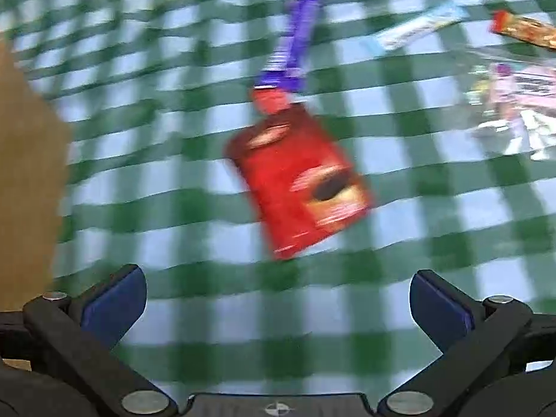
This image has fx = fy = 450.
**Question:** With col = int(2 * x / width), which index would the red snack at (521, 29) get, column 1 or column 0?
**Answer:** column 1

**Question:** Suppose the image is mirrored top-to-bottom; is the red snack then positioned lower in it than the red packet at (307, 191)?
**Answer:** yes

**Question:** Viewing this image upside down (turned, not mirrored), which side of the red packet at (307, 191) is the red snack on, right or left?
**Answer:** left

